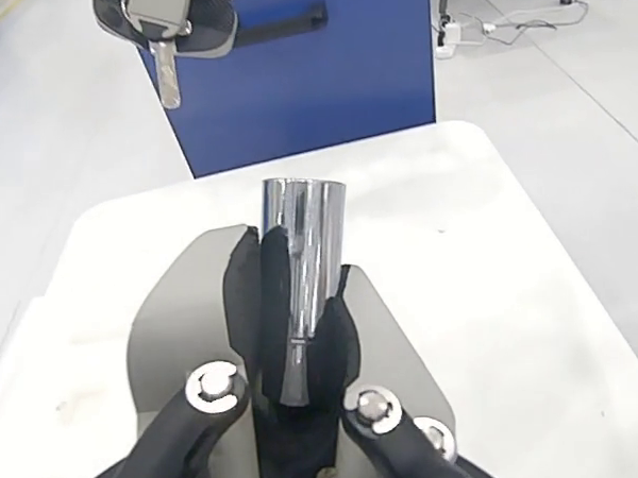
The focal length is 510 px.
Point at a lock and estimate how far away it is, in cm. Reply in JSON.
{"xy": [303, 242], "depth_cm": 11.5}
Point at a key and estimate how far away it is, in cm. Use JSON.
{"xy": [165, 65], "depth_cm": 20.7}
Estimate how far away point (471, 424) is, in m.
0.400
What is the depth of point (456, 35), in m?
2.258
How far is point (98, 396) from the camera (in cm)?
46.7
